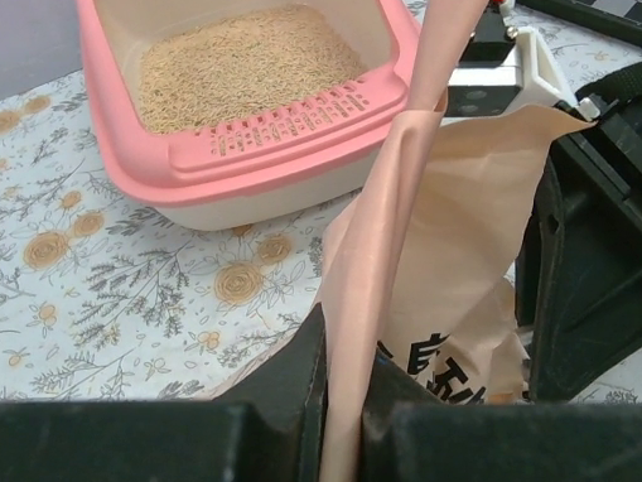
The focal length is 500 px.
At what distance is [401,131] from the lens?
0.305ft

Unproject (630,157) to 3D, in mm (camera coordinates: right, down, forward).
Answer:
(125, -34, 195)

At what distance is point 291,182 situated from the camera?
35.6 centimetres

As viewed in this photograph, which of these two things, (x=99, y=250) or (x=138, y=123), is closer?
(x=138, y=123)

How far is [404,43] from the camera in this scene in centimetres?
38.4

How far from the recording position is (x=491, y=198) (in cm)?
13.1

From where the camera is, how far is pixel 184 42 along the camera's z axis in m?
0.586

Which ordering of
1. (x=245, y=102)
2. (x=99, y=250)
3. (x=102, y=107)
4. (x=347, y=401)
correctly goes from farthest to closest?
(x=245, y=102) → (x=99, y=250) → (x=102, y=107) → (x=347, y=401)

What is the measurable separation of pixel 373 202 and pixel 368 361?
0.095 ft

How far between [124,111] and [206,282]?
14.2cm

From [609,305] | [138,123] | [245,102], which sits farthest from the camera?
[245,102]

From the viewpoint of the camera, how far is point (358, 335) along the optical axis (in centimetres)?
8.5

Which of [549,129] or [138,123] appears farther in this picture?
[138,123]

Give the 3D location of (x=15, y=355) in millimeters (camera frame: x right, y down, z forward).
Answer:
(-236, 89, 387)

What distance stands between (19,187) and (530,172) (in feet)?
1.655

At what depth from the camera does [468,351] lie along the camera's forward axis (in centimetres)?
15.5

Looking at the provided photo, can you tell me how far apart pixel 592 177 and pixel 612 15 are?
0.430m

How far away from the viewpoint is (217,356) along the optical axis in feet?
1.204

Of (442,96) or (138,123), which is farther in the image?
(138,123)

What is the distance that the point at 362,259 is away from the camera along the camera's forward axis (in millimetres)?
90

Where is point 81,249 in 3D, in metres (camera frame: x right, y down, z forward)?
(-0.209, 0.007, 0.440)

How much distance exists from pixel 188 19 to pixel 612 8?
47.4cm
